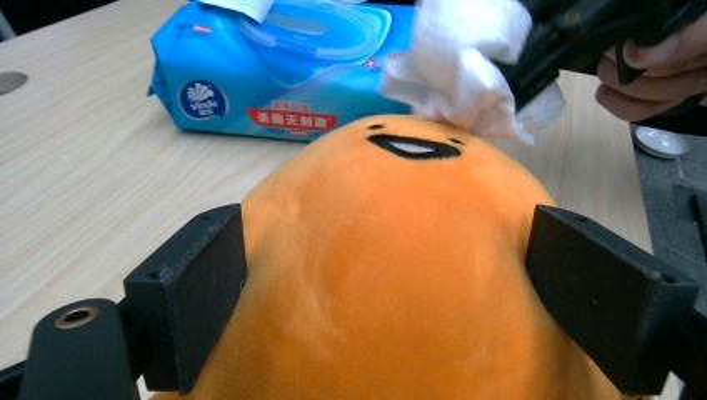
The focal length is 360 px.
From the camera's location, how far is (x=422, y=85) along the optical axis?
0.474 ft

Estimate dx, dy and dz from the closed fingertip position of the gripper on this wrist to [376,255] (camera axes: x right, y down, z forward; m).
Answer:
(-0.004, 0.006, -0.024)

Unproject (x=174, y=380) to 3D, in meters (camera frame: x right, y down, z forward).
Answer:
(-0.032, 0.033, 0.065)

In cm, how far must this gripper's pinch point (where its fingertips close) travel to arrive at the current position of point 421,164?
2.2

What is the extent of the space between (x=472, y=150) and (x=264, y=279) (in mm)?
82

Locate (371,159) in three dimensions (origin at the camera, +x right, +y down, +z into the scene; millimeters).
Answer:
(5, -13, 114)

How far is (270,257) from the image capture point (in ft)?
0.313

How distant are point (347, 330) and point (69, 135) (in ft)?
0.957

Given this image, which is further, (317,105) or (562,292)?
(317,105)

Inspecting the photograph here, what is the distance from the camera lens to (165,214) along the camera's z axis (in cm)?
21.6

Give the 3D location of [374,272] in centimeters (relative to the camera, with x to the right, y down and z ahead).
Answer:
(0.5, 1.8, 8.8)

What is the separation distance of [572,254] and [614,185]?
0.666ft

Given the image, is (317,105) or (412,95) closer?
(412,95)

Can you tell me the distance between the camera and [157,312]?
0.202ft

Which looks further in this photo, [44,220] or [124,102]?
[124,102]

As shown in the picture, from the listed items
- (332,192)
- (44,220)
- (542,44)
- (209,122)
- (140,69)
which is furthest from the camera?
(140,69)

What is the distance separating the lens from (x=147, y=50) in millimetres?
370

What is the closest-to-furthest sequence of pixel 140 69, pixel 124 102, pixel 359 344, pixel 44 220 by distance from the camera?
pixel 359 344 < pixel 44 220 < pixel 124 102 < pixel 140 69

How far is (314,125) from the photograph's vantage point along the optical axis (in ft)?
0.807

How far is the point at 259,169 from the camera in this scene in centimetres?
24.6

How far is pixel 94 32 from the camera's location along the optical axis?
0.402m

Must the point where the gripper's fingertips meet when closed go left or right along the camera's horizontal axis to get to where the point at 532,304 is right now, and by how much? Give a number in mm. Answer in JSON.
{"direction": "right", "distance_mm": 35}

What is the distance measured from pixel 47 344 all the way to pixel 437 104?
131 mm

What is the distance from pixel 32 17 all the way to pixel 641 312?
2.077 m

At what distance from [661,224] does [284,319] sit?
140.4 cm

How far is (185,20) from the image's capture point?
0.239 m

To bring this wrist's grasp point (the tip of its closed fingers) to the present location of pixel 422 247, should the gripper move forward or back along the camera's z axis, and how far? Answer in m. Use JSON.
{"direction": "back", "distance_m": 0.023}
